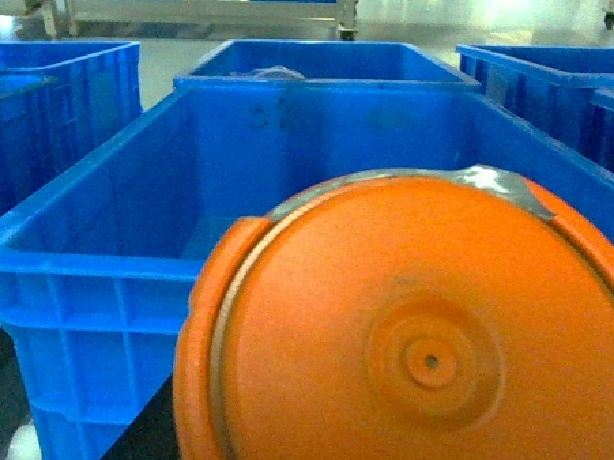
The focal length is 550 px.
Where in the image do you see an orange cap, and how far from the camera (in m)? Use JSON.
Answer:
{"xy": [439, 365], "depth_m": 0.071}

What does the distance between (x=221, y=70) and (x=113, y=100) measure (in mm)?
198

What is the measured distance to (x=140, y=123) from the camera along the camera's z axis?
0.418 meters

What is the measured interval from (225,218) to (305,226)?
568 mm

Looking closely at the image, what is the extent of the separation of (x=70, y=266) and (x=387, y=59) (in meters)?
0.926

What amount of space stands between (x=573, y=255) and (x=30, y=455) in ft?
1.137

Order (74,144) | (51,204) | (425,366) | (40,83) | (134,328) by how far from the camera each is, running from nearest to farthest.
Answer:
(425,366)
(134,328)
(51,204)
(40,83)
(74,144)

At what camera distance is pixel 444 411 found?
71 mm

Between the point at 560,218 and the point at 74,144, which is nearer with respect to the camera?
the point at 560,218

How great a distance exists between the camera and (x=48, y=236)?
0.845 feet

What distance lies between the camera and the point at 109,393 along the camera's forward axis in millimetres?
231

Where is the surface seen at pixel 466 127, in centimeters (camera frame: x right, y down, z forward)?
(16.7, -10.9, 57.8)

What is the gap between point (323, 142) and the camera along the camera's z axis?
1.994ft

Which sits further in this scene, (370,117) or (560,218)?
(370,117)

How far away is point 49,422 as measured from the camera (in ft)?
0.800

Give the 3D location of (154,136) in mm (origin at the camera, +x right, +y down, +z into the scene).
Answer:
(-125, -77, 441)

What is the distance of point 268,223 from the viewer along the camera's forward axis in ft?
0.236

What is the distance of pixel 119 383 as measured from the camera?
22.8 cm
